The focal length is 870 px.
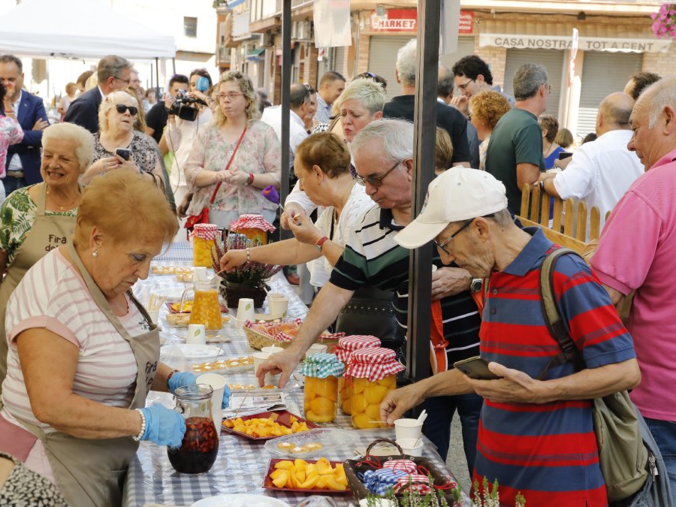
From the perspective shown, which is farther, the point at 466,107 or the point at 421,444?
the point at 466,107

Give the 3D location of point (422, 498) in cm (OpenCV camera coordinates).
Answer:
(19, 54, 193)

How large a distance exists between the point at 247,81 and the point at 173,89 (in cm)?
575

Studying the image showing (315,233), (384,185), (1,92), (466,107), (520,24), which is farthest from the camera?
(520,24)

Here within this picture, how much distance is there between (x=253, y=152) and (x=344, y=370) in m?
3.40

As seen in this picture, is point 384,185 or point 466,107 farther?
point 466,107

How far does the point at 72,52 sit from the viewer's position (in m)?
9.48

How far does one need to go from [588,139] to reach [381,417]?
7.88 m

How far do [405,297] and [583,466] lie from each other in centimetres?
107

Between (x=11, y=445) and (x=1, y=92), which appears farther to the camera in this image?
(x=1, y=92)

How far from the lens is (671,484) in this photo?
8.66ft

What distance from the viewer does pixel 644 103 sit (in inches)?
109

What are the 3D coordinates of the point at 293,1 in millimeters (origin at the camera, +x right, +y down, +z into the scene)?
(-361, -2030, 7022)

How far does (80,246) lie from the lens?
2.31 meters

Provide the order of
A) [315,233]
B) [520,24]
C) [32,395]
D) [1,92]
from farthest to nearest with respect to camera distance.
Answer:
[520,24] > [1,92] > [315,233] > [32,395]

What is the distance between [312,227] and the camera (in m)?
3.73

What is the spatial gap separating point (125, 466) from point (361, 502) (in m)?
0.71

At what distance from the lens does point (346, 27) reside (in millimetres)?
4689

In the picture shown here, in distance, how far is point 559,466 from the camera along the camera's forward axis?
2213 mm

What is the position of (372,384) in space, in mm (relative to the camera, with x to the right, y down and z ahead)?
(106, 396, 2643)

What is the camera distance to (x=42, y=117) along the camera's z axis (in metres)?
8.16

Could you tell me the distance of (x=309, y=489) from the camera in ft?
7.05

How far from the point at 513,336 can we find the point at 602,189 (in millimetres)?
3133
